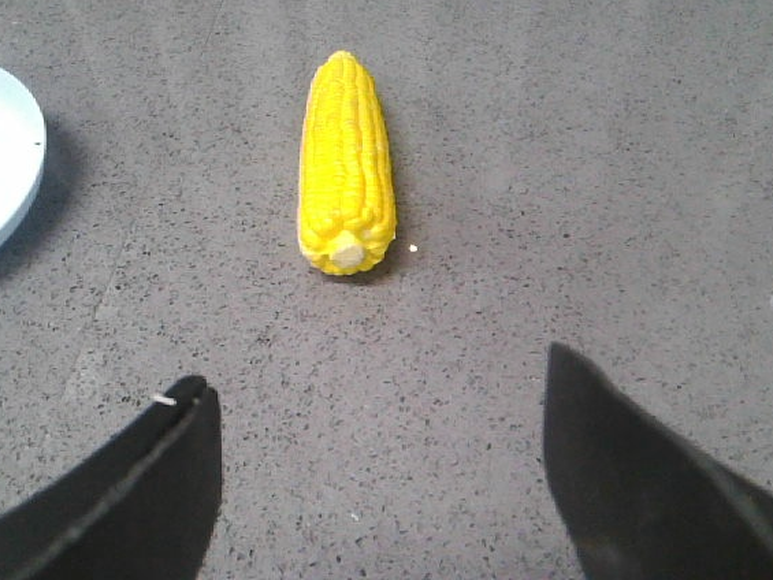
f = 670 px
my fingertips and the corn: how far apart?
8.6 inches.

